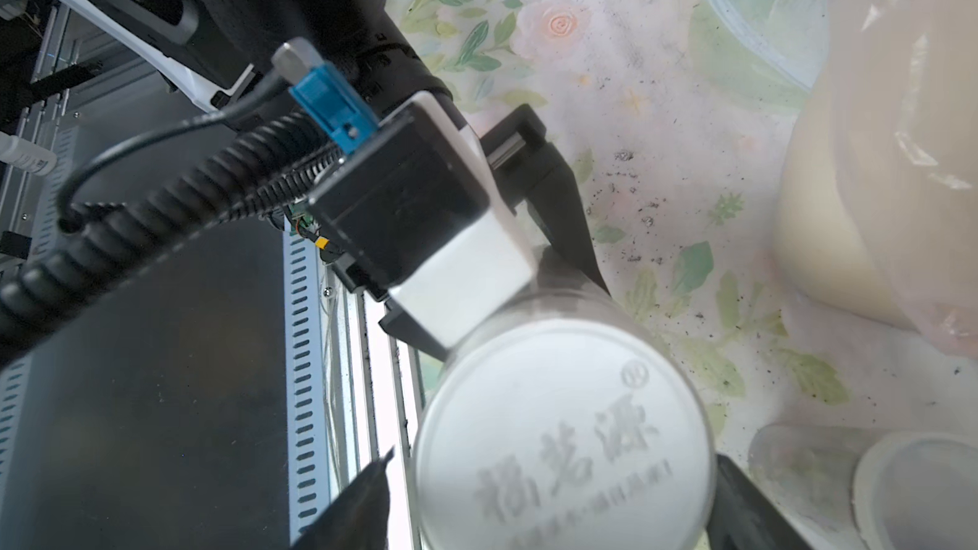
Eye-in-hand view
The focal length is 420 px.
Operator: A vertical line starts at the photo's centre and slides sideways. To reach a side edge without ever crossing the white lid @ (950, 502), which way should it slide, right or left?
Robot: Left
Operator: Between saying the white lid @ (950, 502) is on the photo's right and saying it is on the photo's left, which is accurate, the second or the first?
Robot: The first
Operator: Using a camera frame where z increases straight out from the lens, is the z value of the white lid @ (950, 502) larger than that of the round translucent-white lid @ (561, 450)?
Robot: Yes
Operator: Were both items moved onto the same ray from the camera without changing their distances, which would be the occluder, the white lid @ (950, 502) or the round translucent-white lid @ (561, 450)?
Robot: The round translucent-white lid
